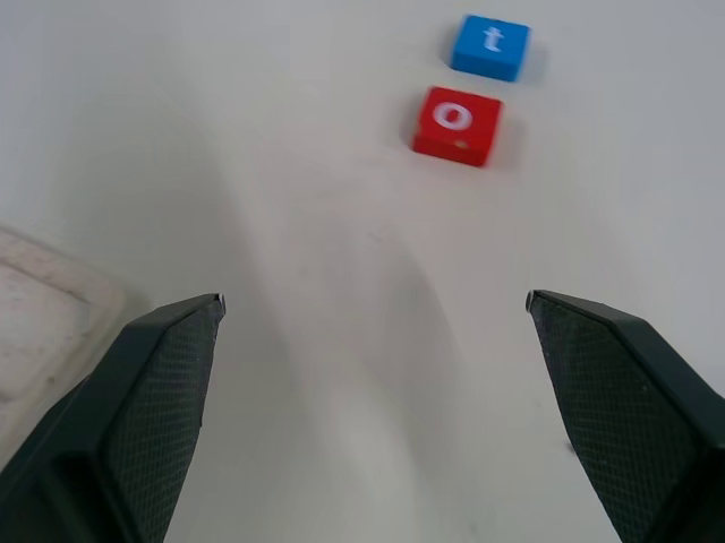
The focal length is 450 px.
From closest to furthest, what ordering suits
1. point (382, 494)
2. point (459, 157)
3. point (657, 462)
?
point (657, 462), point (382, 494), point (459, 157)

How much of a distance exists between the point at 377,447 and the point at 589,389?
70 millimetres

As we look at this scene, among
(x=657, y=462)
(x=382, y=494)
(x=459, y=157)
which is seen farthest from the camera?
(x=459, y=157)

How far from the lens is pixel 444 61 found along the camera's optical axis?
0.212 metres

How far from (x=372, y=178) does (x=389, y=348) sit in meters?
0.072

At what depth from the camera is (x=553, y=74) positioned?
205 millimetres

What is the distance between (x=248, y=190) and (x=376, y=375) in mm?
91

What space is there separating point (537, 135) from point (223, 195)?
13.3cm

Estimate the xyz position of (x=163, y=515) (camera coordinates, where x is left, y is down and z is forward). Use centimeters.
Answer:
(3.1, 3.9, 7.0)

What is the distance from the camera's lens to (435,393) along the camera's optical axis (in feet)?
0.447

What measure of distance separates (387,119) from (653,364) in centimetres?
15.6

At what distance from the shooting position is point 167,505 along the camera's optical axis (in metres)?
0.072

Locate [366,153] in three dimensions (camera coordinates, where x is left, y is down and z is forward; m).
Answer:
(-0.004, -0.049, 0.187)

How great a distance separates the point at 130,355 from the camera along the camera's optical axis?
0.067 m

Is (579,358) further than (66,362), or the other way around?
(66,362)

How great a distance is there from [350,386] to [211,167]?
0.362ft

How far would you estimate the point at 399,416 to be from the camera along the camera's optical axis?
13.4 centimetres

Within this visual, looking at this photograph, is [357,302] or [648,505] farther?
[357,302]

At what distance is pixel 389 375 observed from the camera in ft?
0.460

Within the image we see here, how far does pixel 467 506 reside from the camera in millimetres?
119

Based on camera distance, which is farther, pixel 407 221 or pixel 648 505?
pixel 407 221

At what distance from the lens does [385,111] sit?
19.8cm

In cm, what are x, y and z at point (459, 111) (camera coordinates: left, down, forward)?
(-4.1, -6.4, 17.9)
